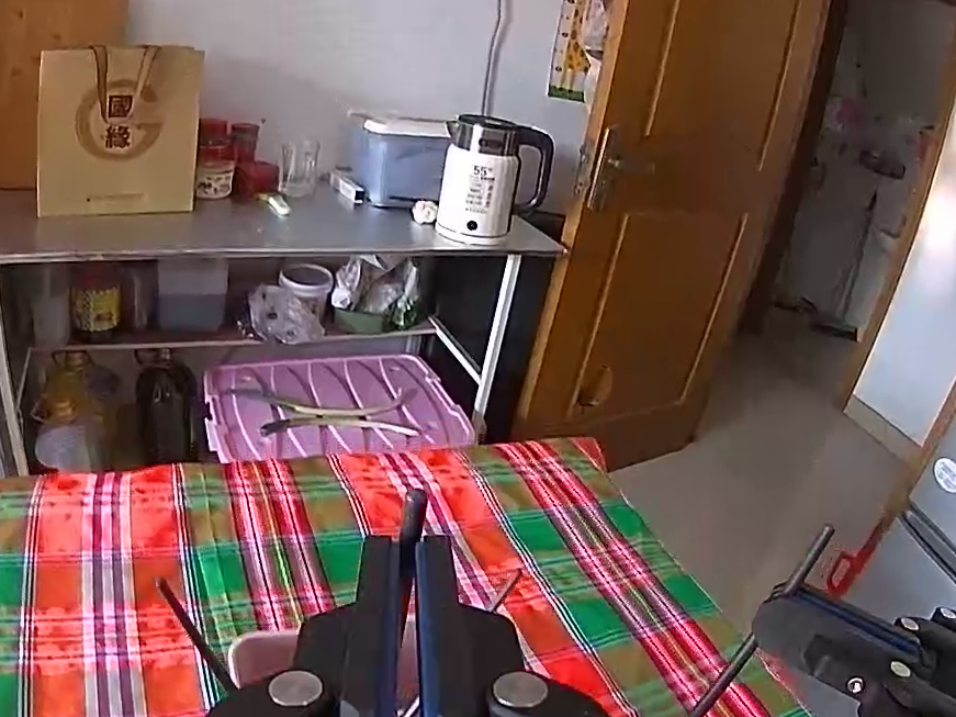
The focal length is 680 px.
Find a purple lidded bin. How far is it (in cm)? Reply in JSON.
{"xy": [330, 403], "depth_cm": 144.3}
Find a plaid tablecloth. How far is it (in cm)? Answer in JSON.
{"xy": [1, 601], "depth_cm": 44.1}
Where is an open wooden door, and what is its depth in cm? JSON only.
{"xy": [694, 107], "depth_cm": 135.3}
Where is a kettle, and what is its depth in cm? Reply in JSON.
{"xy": [485, 178], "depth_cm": 122.7}
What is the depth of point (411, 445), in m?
1.356
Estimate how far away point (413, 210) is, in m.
1.431
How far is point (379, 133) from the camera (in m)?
1.334
